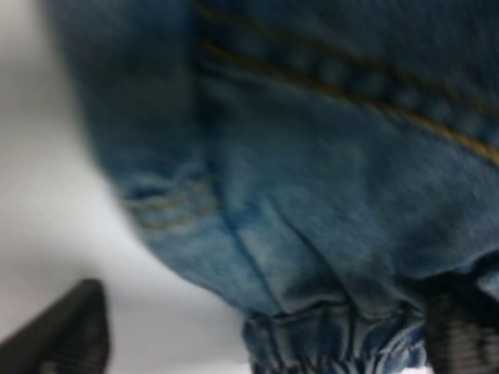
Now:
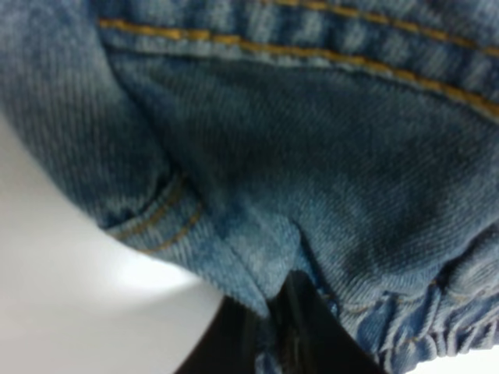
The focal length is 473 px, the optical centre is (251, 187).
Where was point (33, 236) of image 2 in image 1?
[69, 234]
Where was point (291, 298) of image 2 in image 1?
moved
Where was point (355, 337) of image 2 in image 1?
on the gripper
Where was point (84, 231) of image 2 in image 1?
[113, 234]
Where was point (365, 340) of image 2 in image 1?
on the gripper
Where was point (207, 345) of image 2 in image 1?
on the gripper
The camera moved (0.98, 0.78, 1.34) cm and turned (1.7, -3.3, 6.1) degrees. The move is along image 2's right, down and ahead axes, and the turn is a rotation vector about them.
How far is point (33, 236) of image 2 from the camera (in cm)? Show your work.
Match in image 1: (69, 234)
Lens distortion: small
Without the rotation = (69, 234) rotated by (-1.7, 3.3, -6.1) degrees = (106, 264)
Disparity in x = 106 - 33 = 73 px
Pixels from centre = 106 - 251 = -145 px
Depth = (focal length × move right - pixels from centre × move ahead) / disparity = (473 × 0.98 - (-145) × 1.34) / 73 = (463.54 - (-194.3)) / 73 = 657.84 / 73 = 9.0 cm
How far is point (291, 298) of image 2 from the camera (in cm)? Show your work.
Match in image 1: it moved, so can't triangulate
Depth ≈ 10.2 cm
